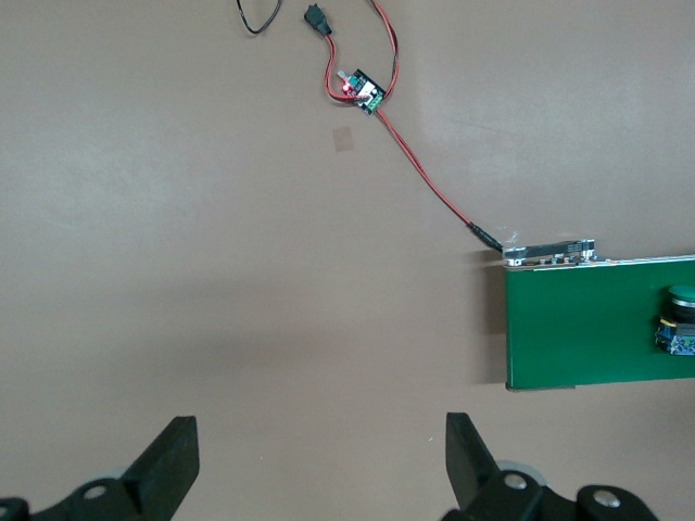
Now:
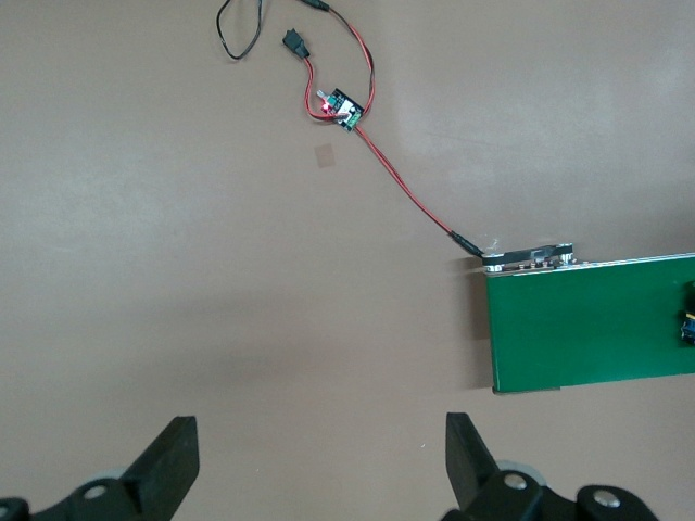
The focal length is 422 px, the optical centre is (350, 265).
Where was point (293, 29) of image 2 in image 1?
[315, 4]
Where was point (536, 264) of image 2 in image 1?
[557, 259]
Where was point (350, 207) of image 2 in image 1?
[366, 194]
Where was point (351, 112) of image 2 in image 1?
[372, 94]
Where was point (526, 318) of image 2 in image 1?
[544, 314]
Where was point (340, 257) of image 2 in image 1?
[354, 245]
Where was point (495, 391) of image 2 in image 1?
[508, 387]
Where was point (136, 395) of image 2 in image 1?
[139, 379]
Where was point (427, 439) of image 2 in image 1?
[435, 433]
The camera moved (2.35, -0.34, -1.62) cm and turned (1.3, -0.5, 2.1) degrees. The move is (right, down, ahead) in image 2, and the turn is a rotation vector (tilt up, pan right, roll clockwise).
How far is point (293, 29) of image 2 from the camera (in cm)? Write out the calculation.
Same point in image 1: (315, 4)
Lens distortion: small
Corrected for the turn = (315, 4) rotated by (-1.3, 0.5, -2.1) degrees = (310, 19)
Shift in x = 310 - 293 = 17 px
Pixels from centre = 310 - 350 = -40 px
Depth = (focal length × move right - pixels from centre × move ahead) / shift = (422 × 2.35 - (-40) × (-1.62)) / 17 = (991.7 - 64.8) / 17 = 926.9 / 17 = 54.5 cm
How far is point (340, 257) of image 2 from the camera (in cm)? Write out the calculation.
Same point in image 1: (354, 245)
Lens distortion: small
Corrected for the turn = (354, 245) rotated by (-1.3, 0.5, -2.1) degrees = (357, 254)
Shift in x = 357 - 340 = 17 px
Pixels from centre = 357 - 350 = 7 px
Depth = (focal length × move right - pixels from centre × move ahead) / shift = (422 × 2.35 - 7 × (-1.62)) / 17 = (991.7 - (-11.34)) / 17 = 1003.04 / 17 = 59.0 cm
